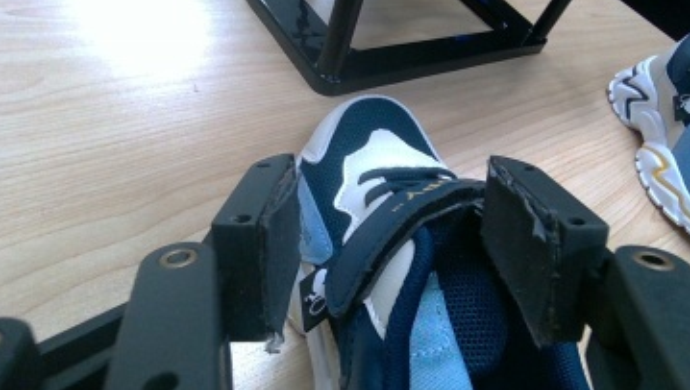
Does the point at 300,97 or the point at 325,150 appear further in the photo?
the point at 300,97

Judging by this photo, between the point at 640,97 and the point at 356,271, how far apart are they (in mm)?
371

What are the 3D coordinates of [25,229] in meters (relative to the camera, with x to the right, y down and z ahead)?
(-0.136, 0.015, 0.184)

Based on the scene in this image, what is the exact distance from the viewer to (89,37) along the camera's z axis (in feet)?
0.856

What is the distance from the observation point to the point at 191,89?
25.6 cm

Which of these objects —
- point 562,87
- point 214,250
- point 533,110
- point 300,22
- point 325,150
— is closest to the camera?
point 214,250

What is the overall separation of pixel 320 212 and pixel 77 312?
10.3 cm

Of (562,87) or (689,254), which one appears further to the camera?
(562,87)

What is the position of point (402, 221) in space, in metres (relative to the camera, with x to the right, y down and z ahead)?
(0.015, 0.007, 0.105)

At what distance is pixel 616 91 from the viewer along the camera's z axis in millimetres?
374

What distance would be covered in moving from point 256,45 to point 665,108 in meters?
0.332

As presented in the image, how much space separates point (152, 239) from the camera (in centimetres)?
19.5

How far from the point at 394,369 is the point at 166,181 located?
0.518 feet

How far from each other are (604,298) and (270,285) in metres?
0.063

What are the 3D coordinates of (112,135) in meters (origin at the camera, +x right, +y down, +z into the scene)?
(-0.121, -0.031, 0.223)

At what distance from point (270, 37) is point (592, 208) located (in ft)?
0.866

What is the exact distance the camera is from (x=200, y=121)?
244mm

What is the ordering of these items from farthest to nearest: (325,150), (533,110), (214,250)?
(533,110) → (325,150) → (214,250)

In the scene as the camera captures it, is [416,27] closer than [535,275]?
No

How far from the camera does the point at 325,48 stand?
26.7 cm

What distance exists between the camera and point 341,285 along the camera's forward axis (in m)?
0.112

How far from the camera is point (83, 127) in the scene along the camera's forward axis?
0.221m

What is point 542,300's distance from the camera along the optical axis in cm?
8.2
